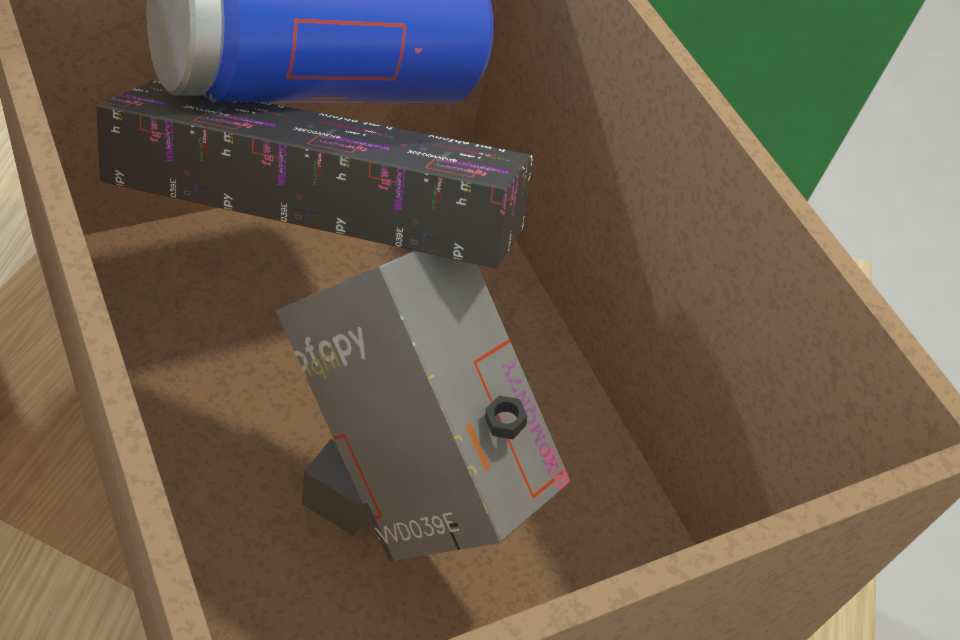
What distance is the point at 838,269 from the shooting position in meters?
0.450

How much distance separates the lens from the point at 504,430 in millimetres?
468

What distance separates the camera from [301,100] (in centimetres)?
51.6

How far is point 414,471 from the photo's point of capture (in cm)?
48.2

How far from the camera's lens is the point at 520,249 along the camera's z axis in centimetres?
72.2

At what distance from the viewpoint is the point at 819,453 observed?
49.0 cm

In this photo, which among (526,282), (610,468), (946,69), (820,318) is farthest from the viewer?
(946,69)

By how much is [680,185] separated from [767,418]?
0.121 metres

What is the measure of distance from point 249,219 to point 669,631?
0.411m

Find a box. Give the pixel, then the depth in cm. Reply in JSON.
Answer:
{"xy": [317, 171], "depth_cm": 47.0}

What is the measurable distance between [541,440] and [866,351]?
0.487 feet

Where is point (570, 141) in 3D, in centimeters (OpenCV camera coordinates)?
(5.2, -10.3, 62.7)

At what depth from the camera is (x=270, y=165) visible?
475 mm

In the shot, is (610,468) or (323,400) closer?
(323,400)

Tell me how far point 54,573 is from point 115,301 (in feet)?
0.559

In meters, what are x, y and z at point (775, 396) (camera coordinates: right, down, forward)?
(0.138, 0.036, 0.509)

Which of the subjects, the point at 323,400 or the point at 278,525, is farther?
the point at 278,525

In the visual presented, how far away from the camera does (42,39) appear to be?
550mm

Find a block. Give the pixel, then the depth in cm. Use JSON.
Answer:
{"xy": [333, 490], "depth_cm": 55.2}
